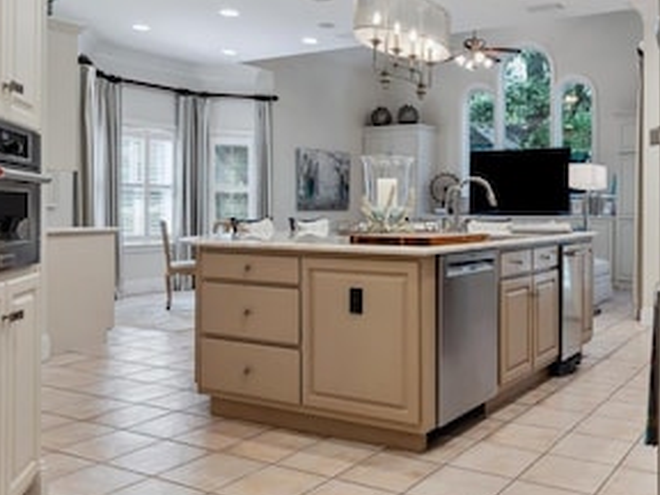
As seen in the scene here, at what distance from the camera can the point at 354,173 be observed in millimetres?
10752

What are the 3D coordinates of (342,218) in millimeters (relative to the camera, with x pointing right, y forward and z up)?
(239, 10439, 437)

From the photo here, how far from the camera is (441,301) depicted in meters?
2.90

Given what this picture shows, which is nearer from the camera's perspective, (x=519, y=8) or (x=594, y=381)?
(x=594, y=381)

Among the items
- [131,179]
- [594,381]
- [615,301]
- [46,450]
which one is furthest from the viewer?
[131,179]

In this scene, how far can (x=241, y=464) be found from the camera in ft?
9.80

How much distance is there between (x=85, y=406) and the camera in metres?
4.01

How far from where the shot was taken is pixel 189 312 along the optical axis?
751 centimetres

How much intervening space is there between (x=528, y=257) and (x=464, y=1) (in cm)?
340

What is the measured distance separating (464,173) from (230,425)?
24.1ft

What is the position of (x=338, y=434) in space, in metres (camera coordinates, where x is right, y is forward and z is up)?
(0.06, 3.24, -0.82)

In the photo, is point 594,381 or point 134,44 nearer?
point 594,381

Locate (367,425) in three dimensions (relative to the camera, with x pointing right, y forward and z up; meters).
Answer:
(0.18, 3.11, -0.76)

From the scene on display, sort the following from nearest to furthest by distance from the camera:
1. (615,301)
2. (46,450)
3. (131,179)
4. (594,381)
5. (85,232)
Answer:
(46,450)
(594,381)
(85,232)
(615,301)
(131,179)

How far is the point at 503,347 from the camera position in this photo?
11.3 feet

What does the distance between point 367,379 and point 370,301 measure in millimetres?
332

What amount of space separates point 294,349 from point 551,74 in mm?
7398

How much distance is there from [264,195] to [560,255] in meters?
6.02

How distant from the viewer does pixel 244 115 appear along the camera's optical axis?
31.8 feet

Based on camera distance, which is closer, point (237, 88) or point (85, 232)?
point (85, 232)

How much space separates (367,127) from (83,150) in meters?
4.17

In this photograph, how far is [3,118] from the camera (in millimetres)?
2160

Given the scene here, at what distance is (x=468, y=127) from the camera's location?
10120mm
